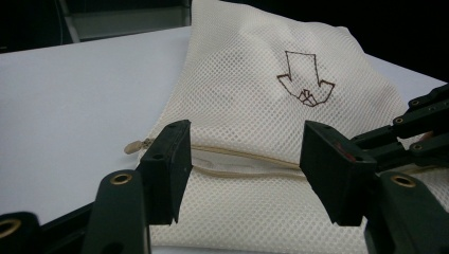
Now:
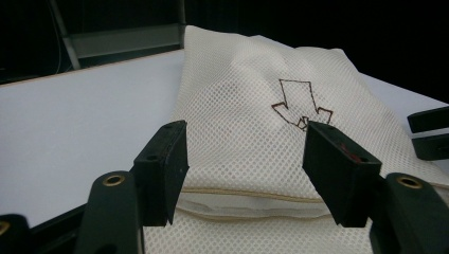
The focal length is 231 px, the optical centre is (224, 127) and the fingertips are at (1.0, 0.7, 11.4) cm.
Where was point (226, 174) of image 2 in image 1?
[232, 136]
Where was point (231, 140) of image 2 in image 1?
[236, 106]
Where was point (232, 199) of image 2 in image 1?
[235, 158]
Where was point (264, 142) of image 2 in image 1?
[267, 110]
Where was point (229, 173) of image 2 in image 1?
[235, 136]
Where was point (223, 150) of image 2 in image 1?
[230, 115]
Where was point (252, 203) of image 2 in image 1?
[253, 162]
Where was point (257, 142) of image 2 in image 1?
[262, 110]
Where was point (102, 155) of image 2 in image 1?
[109, 116]
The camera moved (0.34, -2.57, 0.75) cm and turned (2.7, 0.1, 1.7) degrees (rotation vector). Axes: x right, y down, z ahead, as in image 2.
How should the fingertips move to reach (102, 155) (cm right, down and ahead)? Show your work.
In image 1: (109, 116)
Lens distortion: small
Corrected for the turn = (109, 116) rotated by (-2.7, -0.1, -1.7) degrees = (108, 130)
Parallax in y = 130 - 155 = -25 px
Pixels from centre = 130 - 127 = 3 px
Depth = (focal length * move down - pixels from centre * move ahead) / parallax = (231 * (-2.57) - 3 * 0.75) / (-25) = (-593.67 - 2.25) / (-25) = -595.92 / (-25) = 23.8 cm
Right of the camera = (x - centre x) * depth / focal length = (102 - 224) * 23.8 / 231 = -12.6 cm
Down from the camera = (y - centre y) * depth / focal length = (155 - 127) * 23.8 / 231 = 2.9 cm
Offset = (right, down, depth) - fingertips = (-12.6, 2.9, 23.8) - (1.0, 0.7, 11.4) = (-13.6, 2.2, 12.4) cm
Is that point where the fingertips would close? no
